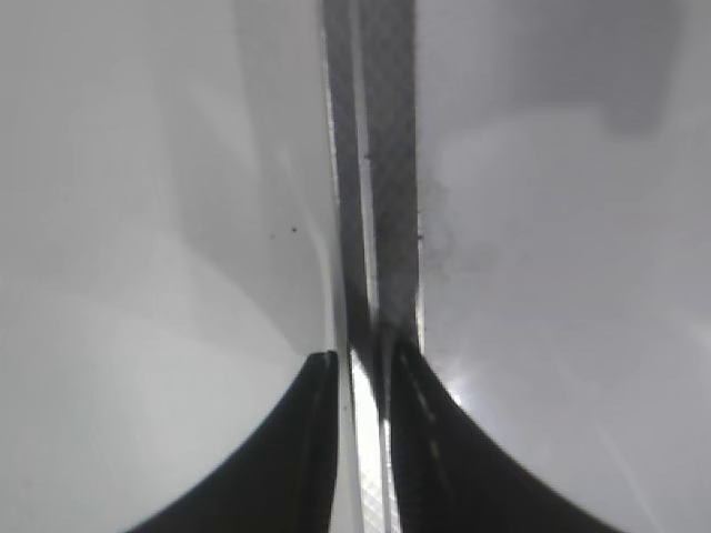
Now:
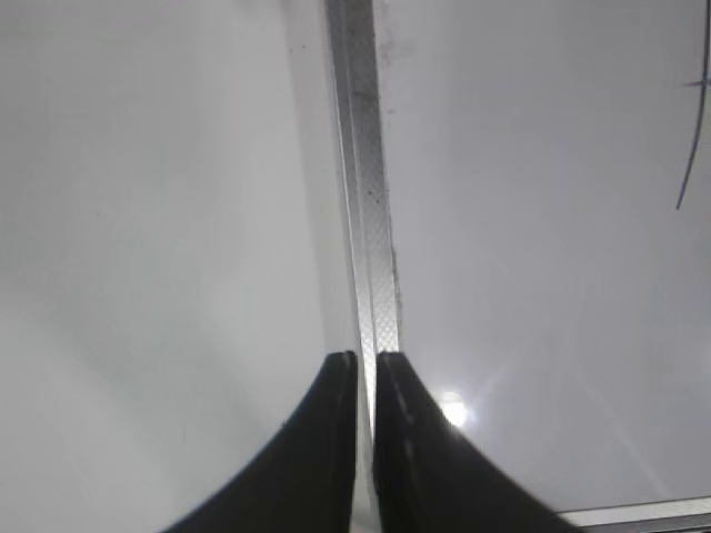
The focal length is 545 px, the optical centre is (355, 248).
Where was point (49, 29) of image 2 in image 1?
out of view
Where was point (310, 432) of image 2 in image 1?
on the gripper
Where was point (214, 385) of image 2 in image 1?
out of view
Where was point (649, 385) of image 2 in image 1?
out of view
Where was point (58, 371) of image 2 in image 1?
out of view
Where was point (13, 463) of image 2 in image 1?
out of view
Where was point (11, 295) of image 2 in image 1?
out of view
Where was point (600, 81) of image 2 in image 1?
out of view
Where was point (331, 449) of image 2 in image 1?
on the gripper
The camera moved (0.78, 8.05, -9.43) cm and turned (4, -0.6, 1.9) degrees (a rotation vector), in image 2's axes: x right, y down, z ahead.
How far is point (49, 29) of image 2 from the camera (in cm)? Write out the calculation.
Match in image 1: out of view, so can't triangulate
Depth by eye ≈ 20.1 cm
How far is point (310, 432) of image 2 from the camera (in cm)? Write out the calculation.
Match in image 1: it moves with the camera, so can't triangulate
Depth by eye ≈ 8.4 cm
